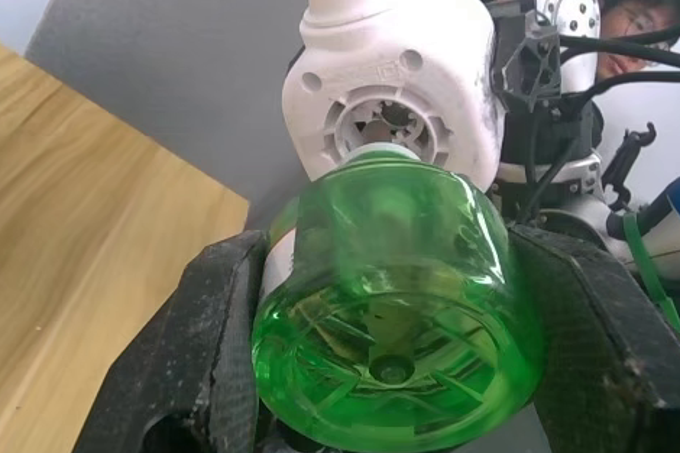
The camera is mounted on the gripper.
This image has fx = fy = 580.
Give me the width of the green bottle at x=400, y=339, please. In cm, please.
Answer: About 4.0 cm across.
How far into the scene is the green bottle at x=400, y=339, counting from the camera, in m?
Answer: Estimated at 0.081 m.
